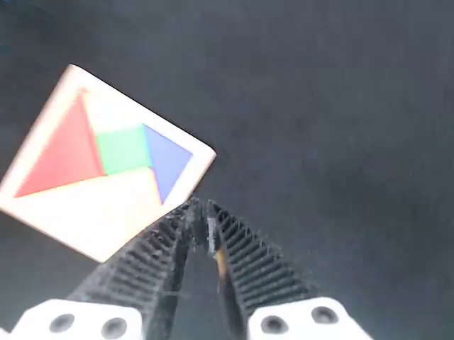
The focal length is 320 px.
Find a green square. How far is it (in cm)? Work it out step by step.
Location: (123, 152)
Edges: (100, 155), (146, 145)
Size in pixels = √((146 - 100)² + (155 - 145)²) = 47 px
True size ≈ 3.6 cm
Depth = focal length × true size / size in pixels = 320 × 3.6 / 47 = 24.5 cm
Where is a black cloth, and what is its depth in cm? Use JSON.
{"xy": [320, 99], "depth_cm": 26.5}
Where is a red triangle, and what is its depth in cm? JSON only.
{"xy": [68, 159], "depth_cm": 24.6}
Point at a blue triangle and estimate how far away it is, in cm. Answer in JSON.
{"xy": [169, 157], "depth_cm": 25.3}
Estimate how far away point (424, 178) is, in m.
0.28
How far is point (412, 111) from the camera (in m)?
0.27
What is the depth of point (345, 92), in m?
0.27
